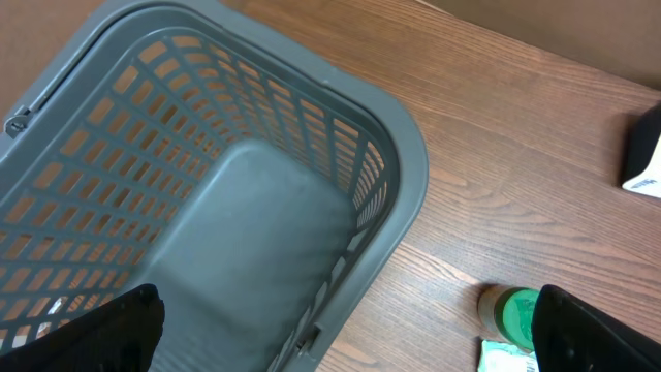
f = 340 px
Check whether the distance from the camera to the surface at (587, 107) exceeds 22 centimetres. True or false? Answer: true
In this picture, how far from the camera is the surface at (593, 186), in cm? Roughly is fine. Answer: 48 centimetres
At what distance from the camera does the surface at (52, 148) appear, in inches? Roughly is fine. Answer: 11 inches
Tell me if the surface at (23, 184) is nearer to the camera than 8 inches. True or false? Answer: false
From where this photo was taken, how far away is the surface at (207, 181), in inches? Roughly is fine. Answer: 20 inches
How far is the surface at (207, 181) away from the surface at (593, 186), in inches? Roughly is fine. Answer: 22 inches
